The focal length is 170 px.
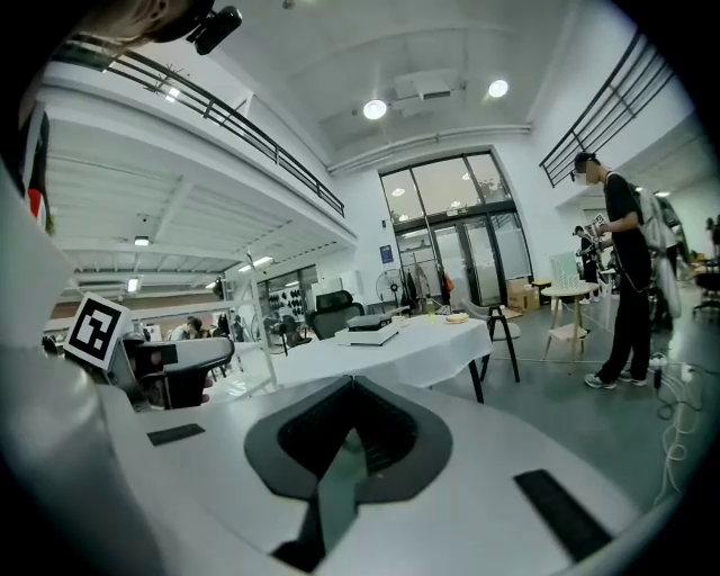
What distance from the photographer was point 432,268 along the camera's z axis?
4.11 metres

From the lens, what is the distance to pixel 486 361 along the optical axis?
4.052ft

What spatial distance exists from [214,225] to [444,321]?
344.6 cm

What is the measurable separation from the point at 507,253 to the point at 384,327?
4.75 m

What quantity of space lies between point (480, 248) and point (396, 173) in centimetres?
320.6

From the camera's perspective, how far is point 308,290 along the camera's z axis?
5.22 meters

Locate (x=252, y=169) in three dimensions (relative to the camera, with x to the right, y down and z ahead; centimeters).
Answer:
(-115.3, -138.9, 149.4)

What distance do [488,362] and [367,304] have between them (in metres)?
3.15

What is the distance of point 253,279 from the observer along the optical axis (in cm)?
151.1

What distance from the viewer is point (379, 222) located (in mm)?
4334

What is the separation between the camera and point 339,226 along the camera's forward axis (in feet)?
11.89

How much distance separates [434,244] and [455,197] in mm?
1509

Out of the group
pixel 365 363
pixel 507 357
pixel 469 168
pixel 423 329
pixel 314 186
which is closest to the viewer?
pixel 365 363

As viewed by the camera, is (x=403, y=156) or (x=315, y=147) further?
(x=403, y=156)

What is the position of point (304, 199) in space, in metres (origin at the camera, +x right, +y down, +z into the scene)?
(-0.797, -1.459, 2.418)

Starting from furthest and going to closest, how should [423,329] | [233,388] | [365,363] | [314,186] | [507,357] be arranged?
[314,186], [507,357], [233,388], [423,329], [365,363]

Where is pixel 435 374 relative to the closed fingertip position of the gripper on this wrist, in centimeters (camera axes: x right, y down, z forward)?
(37.1, 31.5, 57.5)

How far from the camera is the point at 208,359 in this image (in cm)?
13.3

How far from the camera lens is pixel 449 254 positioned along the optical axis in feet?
13.21

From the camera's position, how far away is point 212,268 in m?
1.59

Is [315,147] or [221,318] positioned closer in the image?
[221,318]

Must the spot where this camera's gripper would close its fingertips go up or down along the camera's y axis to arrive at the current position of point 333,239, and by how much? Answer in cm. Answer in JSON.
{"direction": "up", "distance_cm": 129.6}

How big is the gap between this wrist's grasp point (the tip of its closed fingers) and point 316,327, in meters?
1.32

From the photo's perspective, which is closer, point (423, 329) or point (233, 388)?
point (423, 329)

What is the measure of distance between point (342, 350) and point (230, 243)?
142.05 inches

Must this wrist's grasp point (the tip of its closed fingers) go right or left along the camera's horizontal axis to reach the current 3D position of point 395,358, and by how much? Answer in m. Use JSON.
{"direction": "right", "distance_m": 0.177}

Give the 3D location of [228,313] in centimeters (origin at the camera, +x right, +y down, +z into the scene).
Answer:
(-146.6, 24.1, 170.8)
